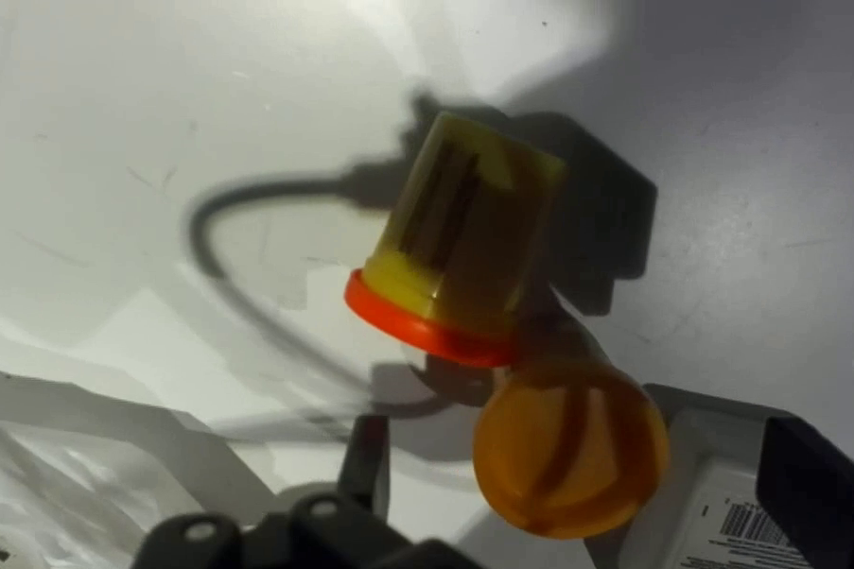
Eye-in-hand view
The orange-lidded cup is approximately 5 cm in width.
